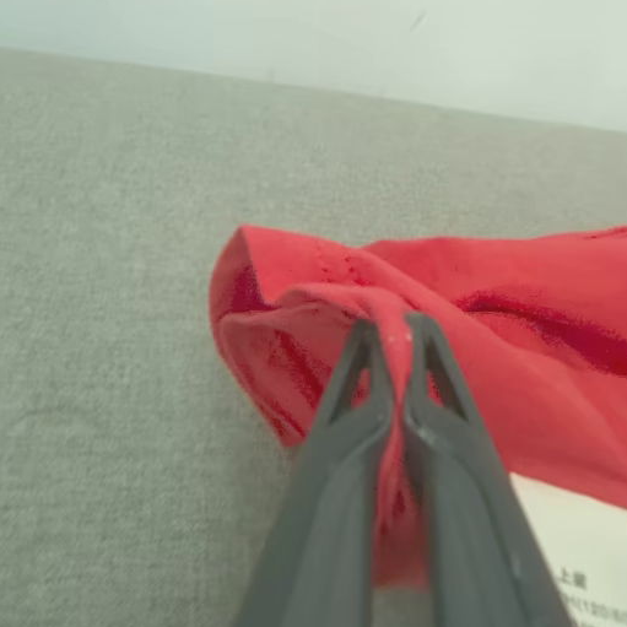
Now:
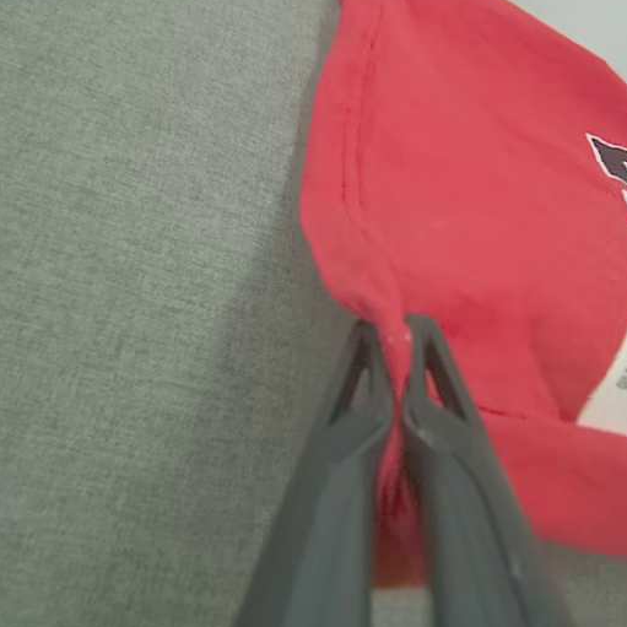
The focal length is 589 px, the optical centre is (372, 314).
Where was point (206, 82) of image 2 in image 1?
out of view
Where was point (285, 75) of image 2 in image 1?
[29, 305]
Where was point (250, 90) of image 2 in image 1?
out of view
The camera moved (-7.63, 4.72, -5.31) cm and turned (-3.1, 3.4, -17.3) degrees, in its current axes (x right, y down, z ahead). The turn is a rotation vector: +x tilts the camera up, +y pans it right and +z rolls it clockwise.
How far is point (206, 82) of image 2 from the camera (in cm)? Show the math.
Same point in image 1: out of view, so can't triangulate
Depth by eye ≈ 20.2 cm
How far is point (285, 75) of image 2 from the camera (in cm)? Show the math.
Same point in image 1: (29, 305)
Lens distortion: small
Without the rotation = (29, 305) rotated by (3.1, -3.4, 17.3) degrees = (2, 161)
Disparity in x = 2 − 285 = -283 px
Pixels from centre = 2 − 372 = -370 px
Depth = (focal length × move right − pixels from centre × move ahead) ÷ disparity = (589 × (-7.63) − (-370) × (-5.31)) ÷ (-283) = (-4494.07 − 1964.7) ÷ (-283) = -6458.77 ÷ (-283) = 22.8 cm
